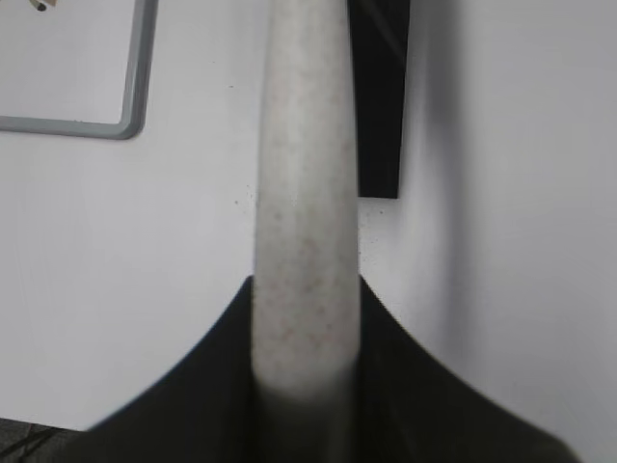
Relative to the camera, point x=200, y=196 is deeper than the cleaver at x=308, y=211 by 0.215 meters.
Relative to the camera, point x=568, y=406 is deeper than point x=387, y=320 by 0.164 meters.
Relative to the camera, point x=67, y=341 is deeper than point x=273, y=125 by 0.221 meters.
